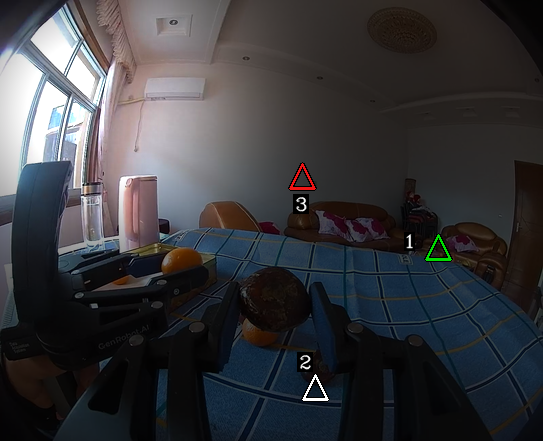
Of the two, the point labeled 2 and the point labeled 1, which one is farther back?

Out of the point labeled 2 and the point labeled 1, the one further from the camera is the point labeled 1.

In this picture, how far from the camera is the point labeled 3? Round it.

The distance between the lens and the point labeled 3 is 2.9 metres.

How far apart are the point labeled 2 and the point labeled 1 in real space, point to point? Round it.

The 3D distance between the point labeled 2 and the point labeled 1 comes to 3.3 metres.

